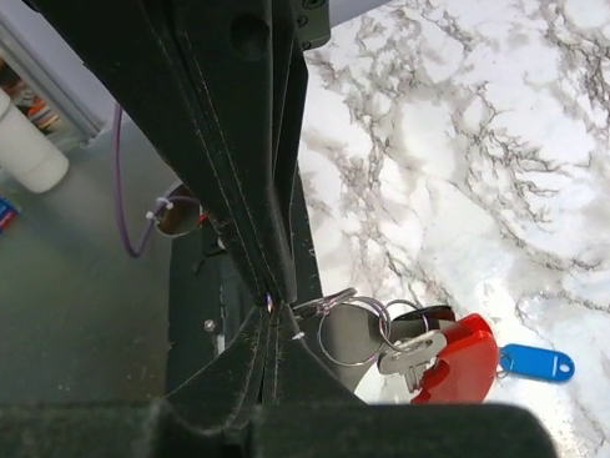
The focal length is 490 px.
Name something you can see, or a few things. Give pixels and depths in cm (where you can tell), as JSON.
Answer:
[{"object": "silver key", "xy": [414, 350]}, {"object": "blue-headed key", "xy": [538, 363], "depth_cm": 33.7}, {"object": "red clip", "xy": [458, 355], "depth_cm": 16.9}]

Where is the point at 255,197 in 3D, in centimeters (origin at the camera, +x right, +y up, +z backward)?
(-1.3, 0.8, -12.3)

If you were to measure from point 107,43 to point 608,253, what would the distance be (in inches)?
15.21

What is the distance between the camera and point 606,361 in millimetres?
326

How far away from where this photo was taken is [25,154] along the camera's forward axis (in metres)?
0.704

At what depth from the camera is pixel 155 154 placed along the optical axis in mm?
698

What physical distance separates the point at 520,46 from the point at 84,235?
0.577 meters

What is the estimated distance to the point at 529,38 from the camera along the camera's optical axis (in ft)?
1.805

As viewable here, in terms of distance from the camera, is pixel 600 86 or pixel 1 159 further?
pixel 1 159

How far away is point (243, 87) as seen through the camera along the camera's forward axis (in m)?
0.106

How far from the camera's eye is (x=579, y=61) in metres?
0.501

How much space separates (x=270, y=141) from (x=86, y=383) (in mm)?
460

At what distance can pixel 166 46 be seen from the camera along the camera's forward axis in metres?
0.098

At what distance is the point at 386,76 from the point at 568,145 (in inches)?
9.36

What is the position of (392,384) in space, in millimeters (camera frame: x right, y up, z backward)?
(66, -119, -370)

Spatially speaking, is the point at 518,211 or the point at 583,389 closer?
the point at 583,389

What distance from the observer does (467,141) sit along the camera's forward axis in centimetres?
49.2

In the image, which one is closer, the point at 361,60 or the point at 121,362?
the point at 121,362
